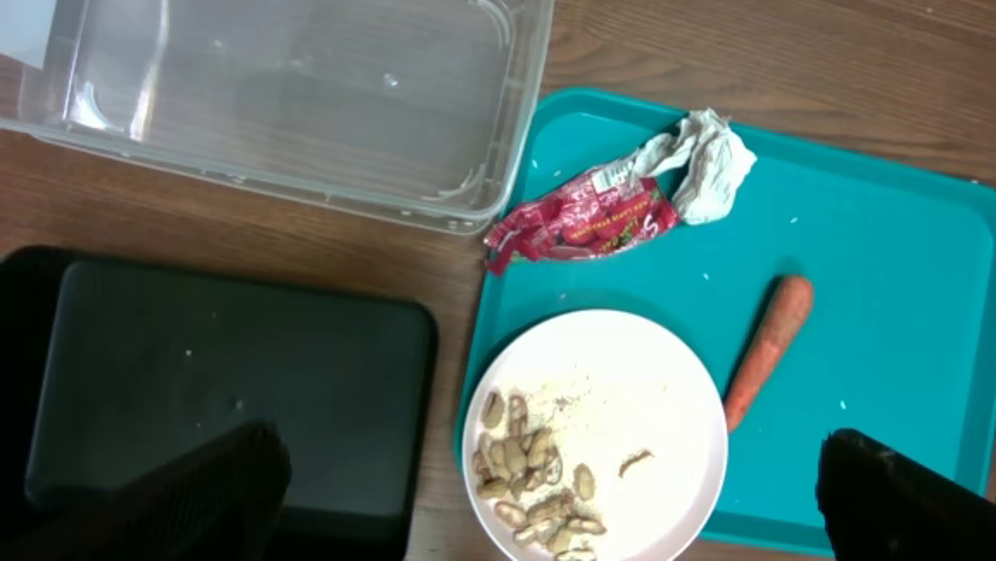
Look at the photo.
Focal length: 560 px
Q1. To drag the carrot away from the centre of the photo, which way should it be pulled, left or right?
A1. Right.

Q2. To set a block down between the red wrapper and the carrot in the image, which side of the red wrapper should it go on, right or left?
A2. Right.

